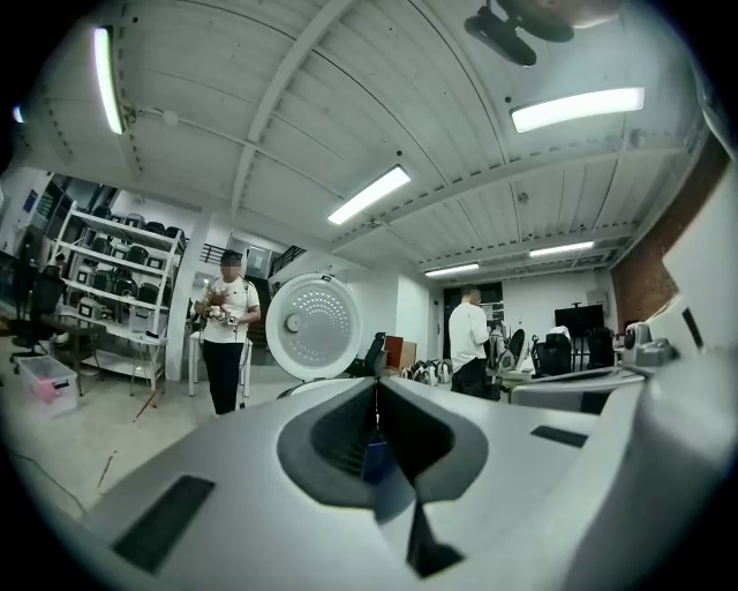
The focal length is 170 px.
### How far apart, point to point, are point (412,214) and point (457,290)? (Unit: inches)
131.3

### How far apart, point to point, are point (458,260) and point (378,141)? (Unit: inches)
114.7

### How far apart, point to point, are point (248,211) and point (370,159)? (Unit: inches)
89.9

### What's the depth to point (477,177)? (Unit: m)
1.584

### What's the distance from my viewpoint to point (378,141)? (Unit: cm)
140.0

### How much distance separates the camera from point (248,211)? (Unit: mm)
2468

